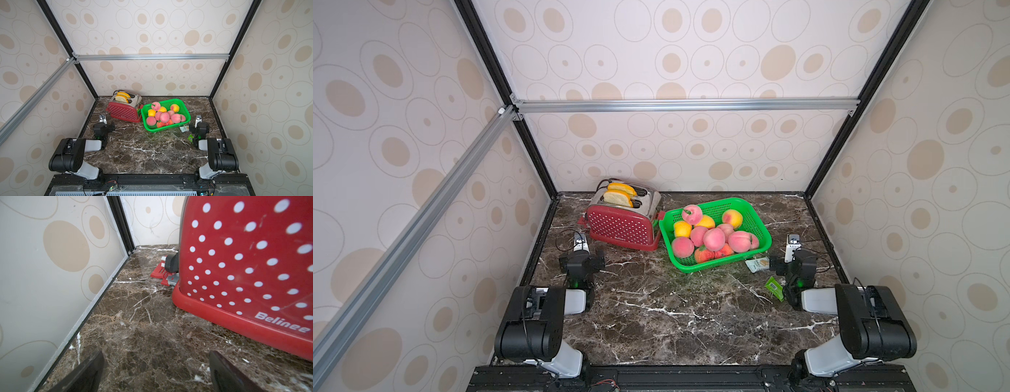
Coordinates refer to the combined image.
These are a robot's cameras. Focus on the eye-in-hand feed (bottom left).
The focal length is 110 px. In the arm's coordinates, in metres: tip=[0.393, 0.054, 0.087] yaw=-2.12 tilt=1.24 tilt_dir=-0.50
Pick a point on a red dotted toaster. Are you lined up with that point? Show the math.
Red dotted toaster: pixel (246, 264)
Where the gripper would land if lowered vertically: (164, 374)
Error right in the image: about 0.092 m
Error up in the image: about 0.061 m
Image right, in the arm's axes = (cos(yaw), sin(yaw)) = (cos(-2.12), sin(-2.12)) = (-0.522, -0.853)
Image up, in the arm's axes = (-sin(yaw), cos(yaw)) = (0.853, -0.522)
Move = error right * image right + error up * image up = 0.092 * (-0.522, -0.853) + 0.061 * (0.853, -0.522) = (0.004, -0.110) m
Target = tip + move = (0.393, 0.054) + (0.004, -0.110) = (0.397, -0.056) m
Distance to move = sqrt(0.004^2 + (-0.110)^2) = 0.110 m
Lined up (within 0.02 m)? 0.110 >= 0.02, so no
